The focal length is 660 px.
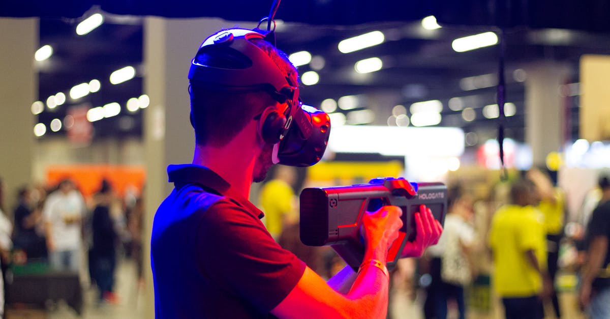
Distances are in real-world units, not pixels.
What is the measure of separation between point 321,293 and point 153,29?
3.63 metres

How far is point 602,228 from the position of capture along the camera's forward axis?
4727 mm

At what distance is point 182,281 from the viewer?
1109mm

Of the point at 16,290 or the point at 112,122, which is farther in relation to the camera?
the point at 112,122

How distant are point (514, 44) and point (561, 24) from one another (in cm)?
1046

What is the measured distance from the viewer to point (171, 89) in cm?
400

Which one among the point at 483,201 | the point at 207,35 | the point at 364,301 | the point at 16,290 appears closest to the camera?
the point at 364,301

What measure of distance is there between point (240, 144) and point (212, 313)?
0.30 m

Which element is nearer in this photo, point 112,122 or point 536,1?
point 536,1

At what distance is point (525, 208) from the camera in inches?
210

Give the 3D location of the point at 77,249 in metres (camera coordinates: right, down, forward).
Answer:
(-2.98, 1.17, 8.64)

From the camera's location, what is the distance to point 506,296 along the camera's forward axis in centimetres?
526

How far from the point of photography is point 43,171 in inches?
961

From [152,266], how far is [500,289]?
14.9 feet

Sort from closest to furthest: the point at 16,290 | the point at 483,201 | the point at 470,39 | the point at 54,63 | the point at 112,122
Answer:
the point at 16,290 < the point at 483,201 < the point at 470,39 < the point at 54,63 < the point at 112,122

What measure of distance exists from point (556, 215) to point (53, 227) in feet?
20.4

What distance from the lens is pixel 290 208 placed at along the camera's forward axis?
762cm

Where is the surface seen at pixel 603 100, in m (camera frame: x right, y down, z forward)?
(3.54, -0.70, 7.85)

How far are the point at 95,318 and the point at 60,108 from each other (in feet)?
53.8

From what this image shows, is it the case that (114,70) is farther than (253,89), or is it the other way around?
(114,70)

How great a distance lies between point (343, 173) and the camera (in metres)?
11.4

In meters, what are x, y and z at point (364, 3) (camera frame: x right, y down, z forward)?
(0.21, -0.57, 2.39)

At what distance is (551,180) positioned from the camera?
1127 centimetres
